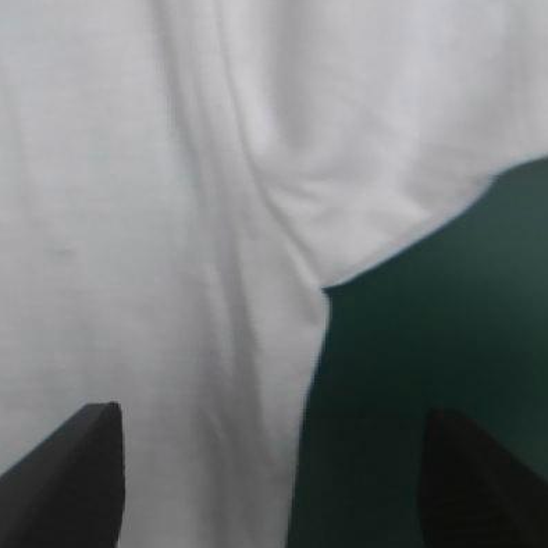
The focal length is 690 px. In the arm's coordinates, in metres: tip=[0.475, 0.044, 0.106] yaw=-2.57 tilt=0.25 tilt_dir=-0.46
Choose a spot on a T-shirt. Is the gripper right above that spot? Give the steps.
T-shirt: at (31, 182)
Where the gripper would land: (284, 414)
Offset right in the picture ≈ -0.054 m
Offset up in the picture ≈ 0.047 m
Picture right, in the arm's axes = (cos(yaw), sin(yaw)) = (cos(-2.57), sin(-2.57)) = (-0.841, -0.541)
Picture up, in the arm's axes = (-sin(yaw), cos(yaw)) = (0.541, -0.841)
Move = offset right * picture right + offset up * picture up = -0.054 * (-0.841, -0.541) + 0.047 * (0.541, -0.841) = (0.071, -0.010) m
New position = tip + move = (0.475, 0.044) + (0.071, -0.010) = (0.546, 0.034) m
Distance to move = sqrt(0.071^2 + (-0.010)^2) = 0.072 m
Lined up (within 0.02 m)? 0.072 >= 0.02, so no
